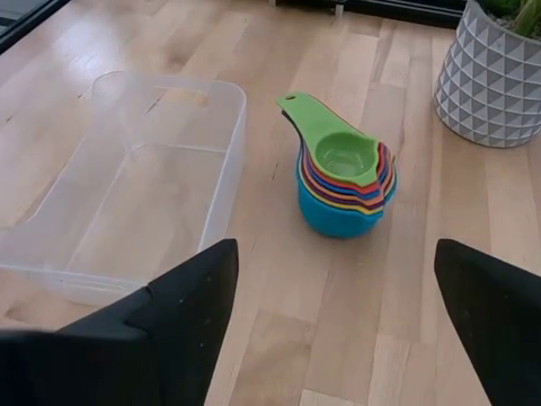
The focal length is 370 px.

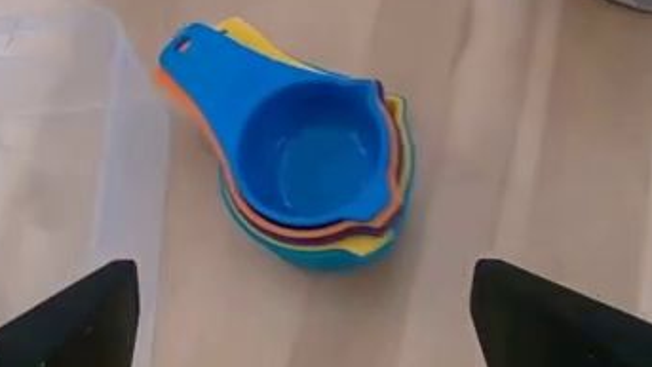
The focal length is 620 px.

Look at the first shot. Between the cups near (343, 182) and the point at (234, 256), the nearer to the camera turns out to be the point at (234, 256).
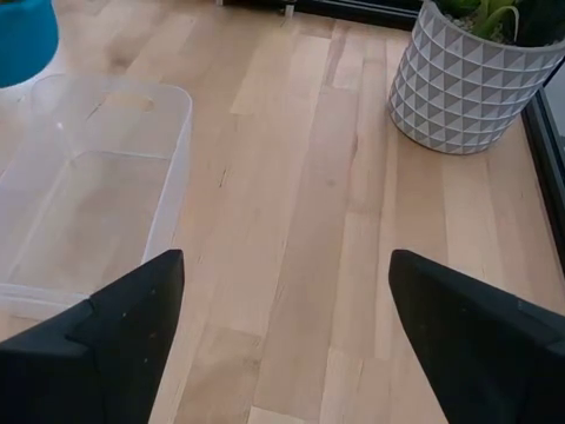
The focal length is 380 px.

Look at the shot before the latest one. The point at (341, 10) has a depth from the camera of 36.1 cm.
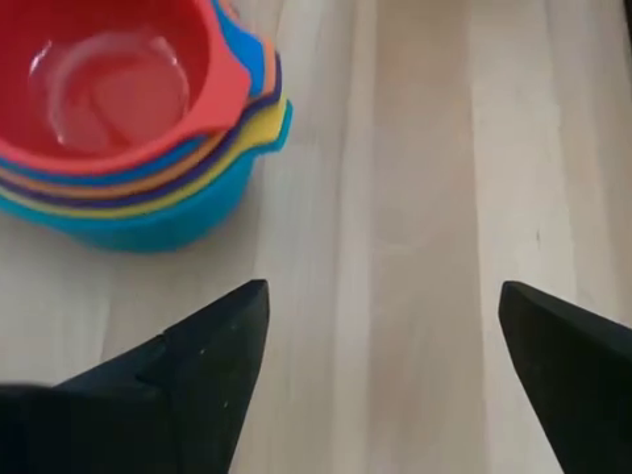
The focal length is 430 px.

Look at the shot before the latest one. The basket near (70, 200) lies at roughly 33.6 cm from the camera.
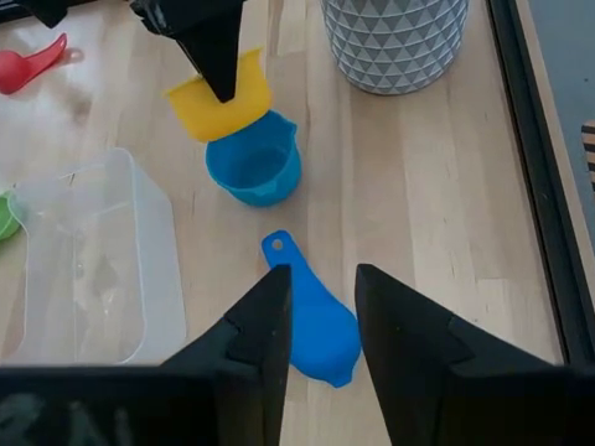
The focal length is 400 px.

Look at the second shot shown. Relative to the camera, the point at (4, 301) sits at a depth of 32.4 cm.
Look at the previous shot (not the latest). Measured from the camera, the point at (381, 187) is 18.0 cm away.
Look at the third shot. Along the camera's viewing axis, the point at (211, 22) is 53.7 cm out.
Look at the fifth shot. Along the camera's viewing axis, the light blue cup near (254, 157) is 39.9 cm out.
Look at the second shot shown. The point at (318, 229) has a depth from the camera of 24.9 cm.
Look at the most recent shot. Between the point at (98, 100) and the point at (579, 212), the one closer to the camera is the point at (579, 212).
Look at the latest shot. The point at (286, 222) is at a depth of 38.7 cm.
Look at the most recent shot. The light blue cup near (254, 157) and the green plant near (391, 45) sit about 16.1 cm from each other.
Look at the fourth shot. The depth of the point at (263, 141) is 11.8 cm.
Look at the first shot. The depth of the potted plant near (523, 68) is 31.0 cm.
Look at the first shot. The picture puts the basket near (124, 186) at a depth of 37.0 cm.
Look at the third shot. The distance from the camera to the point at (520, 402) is 6.4 cm.
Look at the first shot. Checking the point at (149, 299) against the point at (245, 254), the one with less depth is the point at (149, 299).
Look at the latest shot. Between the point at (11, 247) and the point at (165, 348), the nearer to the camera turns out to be the point at (165, 348).
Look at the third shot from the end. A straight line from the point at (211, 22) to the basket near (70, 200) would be 34.3 cm long.
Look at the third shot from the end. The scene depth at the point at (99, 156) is 37.3 cm.
